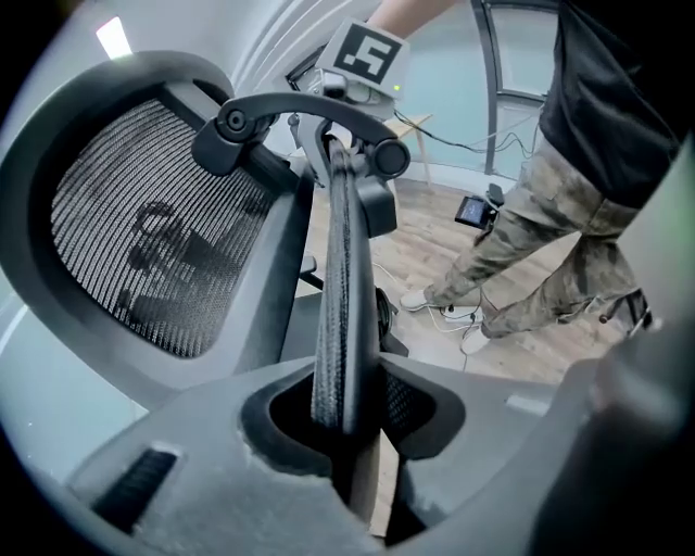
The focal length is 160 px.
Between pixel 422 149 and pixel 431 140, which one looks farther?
pixel 431 140

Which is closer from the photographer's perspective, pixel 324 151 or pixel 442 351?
pixel 324 151

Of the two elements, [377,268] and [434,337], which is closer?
[434,337]

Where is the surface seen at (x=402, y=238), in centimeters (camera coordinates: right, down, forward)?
(45.8, -30.6, 132.4)

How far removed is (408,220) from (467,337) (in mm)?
1057

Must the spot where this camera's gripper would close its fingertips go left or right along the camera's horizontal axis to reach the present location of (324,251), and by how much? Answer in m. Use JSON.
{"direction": "left", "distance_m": 0.239}

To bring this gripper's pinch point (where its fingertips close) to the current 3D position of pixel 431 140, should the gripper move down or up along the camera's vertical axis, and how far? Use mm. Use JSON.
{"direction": "up", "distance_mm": 1547}

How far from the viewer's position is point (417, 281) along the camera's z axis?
1.085 metres

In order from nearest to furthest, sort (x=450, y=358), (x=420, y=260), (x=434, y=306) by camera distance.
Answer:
1. (x=450, y=358)
2. (x=434, y=306)
3. (x=420, y=260)

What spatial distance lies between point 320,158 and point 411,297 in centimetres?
99.3

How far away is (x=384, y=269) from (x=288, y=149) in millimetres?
2708

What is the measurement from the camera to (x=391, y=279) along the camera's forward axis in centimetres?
116.8

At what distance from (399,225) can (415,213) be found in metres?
0.210

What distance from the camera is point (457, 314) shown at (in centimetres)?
86.8

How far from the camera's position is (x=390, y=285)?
45.19 inches

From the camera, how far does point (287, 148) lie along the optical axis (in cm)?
230.2

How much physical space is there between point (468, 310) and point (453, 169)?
5.008 feet

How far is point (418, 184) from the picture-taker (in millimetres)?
1632

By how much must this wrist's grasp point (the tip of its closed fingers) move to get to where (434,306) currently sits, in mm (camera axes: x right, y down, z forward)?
(542, 149, 846)

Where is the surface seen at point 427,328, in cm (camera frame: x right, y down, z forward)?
(47.9, 32.5, 90.8)

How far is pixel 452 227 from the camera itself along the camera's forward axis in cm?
119.4

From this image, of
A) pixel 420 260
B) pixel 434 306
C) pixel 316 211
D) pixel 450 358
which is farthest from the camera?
pixel 316 211

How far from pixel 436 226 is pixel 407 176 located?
93.5cm

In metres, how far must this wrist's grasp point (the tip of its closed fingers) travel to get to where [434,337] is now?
0.963

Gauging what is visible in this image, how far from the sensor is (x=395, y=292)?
3.624 feet

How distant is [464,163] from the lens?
1304 mm

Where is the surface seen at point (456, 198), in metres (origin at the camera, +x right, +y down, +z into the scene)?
(1.053, -0.742, 1.335)
